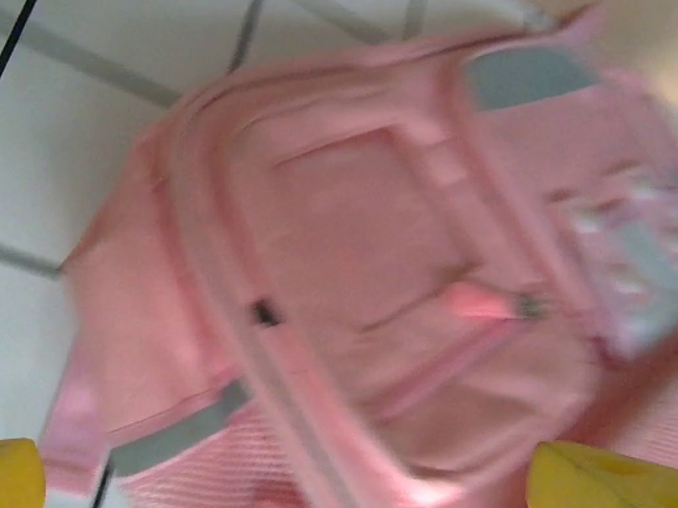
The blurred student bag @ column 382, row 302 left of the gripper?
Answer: Nope
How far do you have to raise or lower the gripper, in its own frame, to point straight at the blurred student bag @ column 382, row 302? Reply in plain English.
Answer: The up/down move of the end effector in its own frame that lines it up with the blurred student bag @ column 382, row 302 is 21 millimeters down.
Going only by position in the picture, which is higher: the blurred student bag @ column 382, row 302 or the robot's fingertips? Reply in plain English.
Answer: The blurred student bag @ column 382, row 302 is higher in the picture.
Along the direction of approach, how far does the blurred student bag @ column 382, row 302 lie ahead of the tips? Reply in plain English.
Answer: In the pointing direction, the distance still to close between the jaws and the blurred student bag @ column 382, row 302 is 100 millimeters.
